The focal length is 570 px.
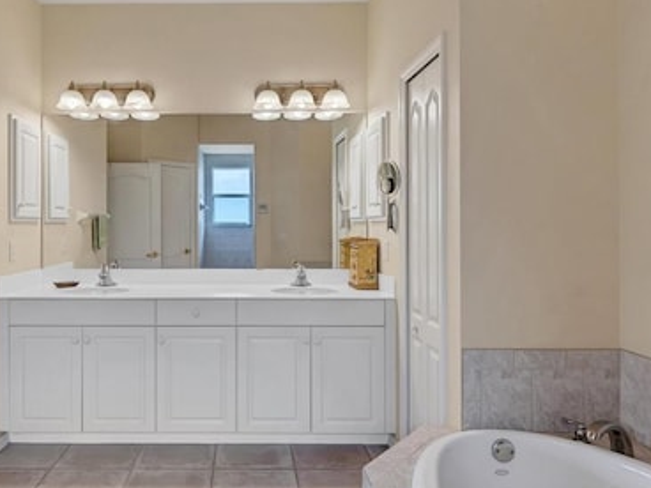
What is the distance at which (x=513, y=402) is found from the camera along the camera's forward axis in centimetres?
218

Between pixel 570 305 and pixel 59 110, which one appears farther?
pixel 59 110

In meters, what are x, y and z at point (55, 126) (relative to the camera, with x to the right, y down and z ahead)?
(-1.73, -0.75, 3.40)

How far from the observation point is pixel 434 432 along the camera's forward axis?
7.01 feet

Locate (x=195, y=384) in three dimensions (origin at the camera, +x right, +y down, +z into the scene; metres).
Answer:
(-0.72, 0.76, 3.04)

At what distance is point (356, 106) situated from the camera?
366 centimetres

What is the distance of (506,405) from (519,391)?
0.07 metres

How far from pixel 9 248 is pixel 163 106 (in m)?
1.29

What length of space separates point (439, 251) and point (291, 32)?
1969mm

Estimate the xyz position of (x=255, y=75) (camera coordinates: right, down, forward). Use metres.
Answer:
(-0.46, -1.09, 3.59)

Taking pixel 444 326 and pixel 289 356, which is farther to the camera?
pixel 289 356

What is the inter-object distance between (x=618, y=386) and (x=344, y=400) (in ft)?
4.42

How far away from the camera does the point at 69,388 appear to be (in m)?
2.94

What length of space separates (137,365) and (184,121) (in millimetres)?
1575

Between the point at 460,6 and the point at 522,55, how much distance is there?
0.29 meters

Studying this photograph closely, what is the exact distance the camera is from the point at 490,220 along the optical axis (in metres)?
2.17

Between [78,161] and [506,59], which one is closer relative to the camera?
[506,59]

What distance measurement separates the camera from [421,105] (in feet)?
8.67

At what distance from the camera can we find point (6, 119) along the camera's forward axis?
9.54 ft

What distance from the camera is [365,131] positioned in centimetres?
360

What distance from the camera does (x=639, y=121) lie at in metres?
2.10

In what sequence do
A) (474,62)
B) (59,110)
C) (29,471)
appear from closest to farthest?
(474,62), (29,471), (59,110)

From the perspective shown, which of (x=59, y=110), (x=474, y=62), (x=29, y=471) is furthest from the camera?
(x=59, y=110)
